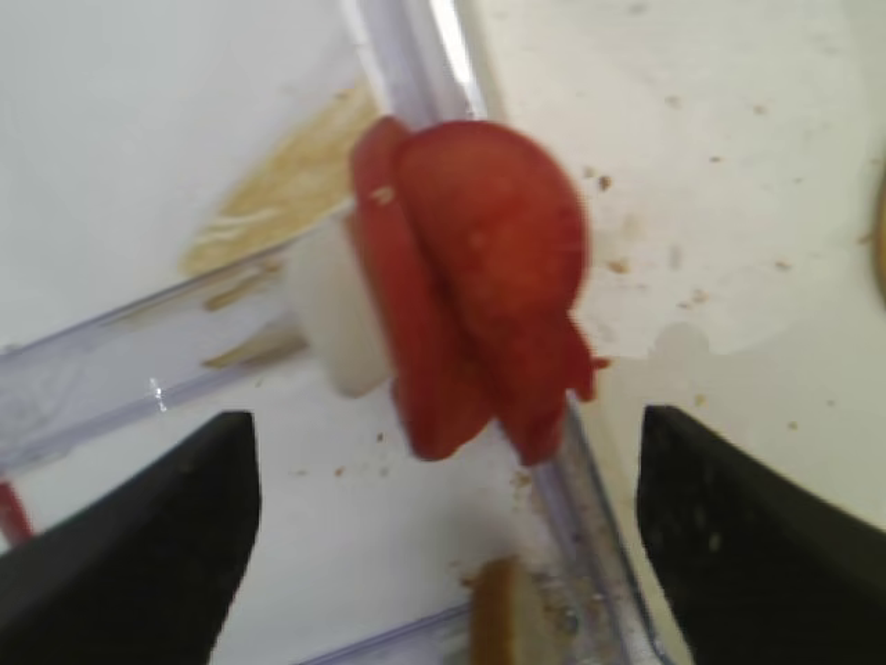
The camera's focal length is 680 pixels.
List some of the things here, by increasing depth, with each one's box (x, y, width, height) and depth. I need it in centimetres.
white plastic piece: [284, 209, 106, 187]; 14.8 cm
clear plastic tray: [0, 0, 664, 665]; 22.8 cm

